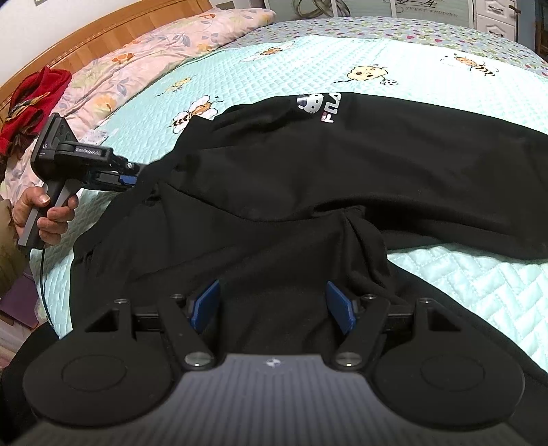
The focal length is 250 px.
Q: What's the distance to the white cartoon logo seen at (x=318, y=104) from the camera position in centimetres? Round it. Reply in plain English.
A: Close to 30 cm.
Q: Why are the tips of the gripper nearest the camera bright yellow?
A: They're blue, not yellow.
Q: quick q: the mint quilted bedspread seen at (x=472, y=281) under 8 cm from the cam? Reply YES or NO.
A: NO
Q: Is the surface at (x=358, y=286) out past 30 cm from the camera? Reply YES or NO.
A: NO
Q: Is it the black garment seen at (x=308, y=178) or the floral pink pillow seen at (x=147, y=47) that's closer to the camera? Reply in plain English.
A: The black garment is closest.
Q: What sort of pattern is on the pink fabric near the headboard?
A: A floral print.
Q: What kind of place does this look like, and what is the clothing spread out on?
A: It looks like a bedroom, with the clothing spread out on a bed.
